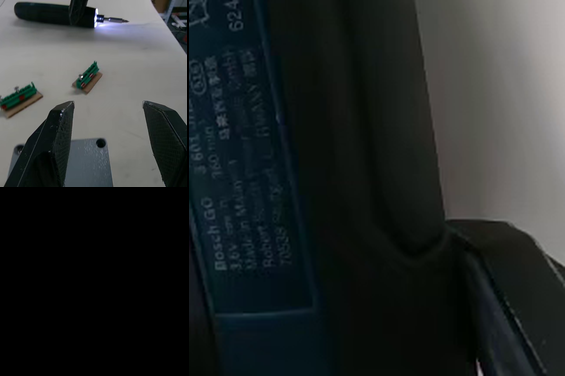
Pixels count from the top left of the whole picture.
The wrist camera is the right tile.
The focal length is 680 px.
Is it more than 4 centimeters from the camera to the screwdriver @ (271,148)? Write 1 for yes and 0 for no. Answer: 1
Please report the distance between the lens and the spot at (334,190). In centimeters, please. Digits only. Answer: 6.9
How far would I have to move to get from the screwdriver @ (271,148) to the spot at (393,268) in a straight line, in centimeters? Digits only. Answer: 1.8
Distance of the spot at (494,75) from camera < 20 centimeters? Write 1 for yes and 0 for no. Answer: 1
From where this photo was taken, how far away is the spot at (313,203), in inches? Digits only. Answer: 2.7
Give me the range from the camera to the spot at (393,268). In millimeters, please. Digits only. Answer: 73
